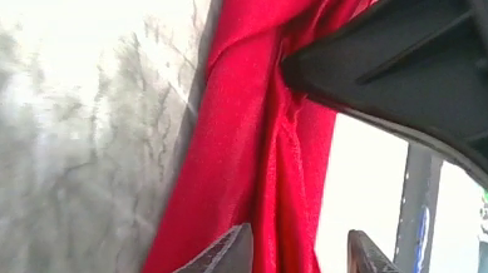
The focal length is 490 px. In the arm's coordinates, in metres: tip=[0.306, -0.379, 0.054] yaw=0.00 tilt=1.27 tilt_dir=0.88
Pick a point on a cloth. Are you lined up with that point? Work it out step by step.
Cloth: at (256, 162)
Spot straight below the gripper: (194, 229)
Error right in the image ≈ 0.025 m
Error up in the image ≈ 0.023 m
Image right, in the arm's axes = (cos(yaw), sin(yaw)) = (cos(0.00), sin(0.00)) = (1.000, 0.000)
Image up, in the arm's axes = (-sin(yaw), cos(yaw)) = (0.000, 1.000)
Move = error right * image right + error up * image up = 0.025 * (1.000, 0.000) + 0.023 * (0.000, 1.000) = (0.025, 0.023) m
New position = tip + move = (0.306, -0.379) + (0.025, 0.023) = (0.331, -0.356) m
Distance to move = sqrt(0.025^2 + 0.023^2) = 0.034 m
Lined up (within 0.02 m)? 0.034 >= 0.02, so no
